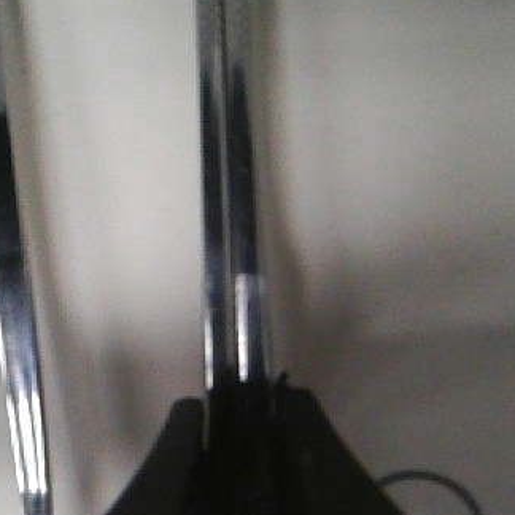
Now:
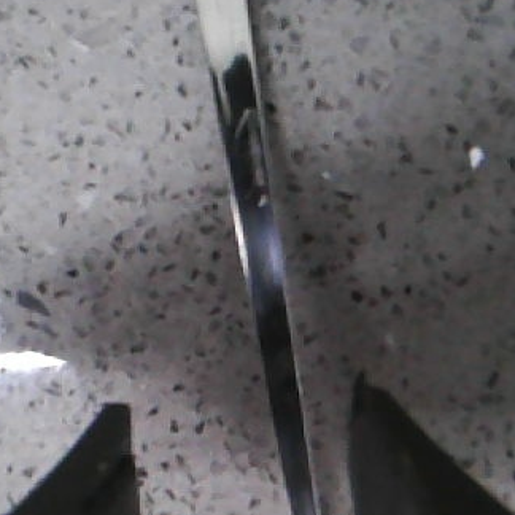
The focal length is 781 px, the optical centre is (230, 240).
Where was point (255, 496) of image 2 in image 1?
out of view
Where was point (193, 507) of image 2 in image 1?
out of view
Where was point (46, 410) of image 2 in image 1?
out of view
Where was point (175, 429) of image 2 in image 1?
out of view
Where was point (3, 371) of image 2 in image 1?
out of view
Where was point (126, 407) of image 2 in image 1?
on the gripper
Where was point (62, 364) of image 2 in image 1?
out of view
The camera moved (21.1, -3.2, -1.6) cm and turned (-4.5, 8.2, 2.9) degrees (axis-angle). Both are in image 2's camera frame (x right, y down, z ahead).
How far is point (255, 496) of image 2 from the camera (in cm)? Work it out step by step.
Match in image 1: out of view, so can't triangulate
Depth ≈ 15.4 cm
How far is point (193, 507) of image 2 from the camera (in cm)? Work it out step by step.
Match in image 1: out of view, so can't triangulate
Depth ≈ 15.4 cm
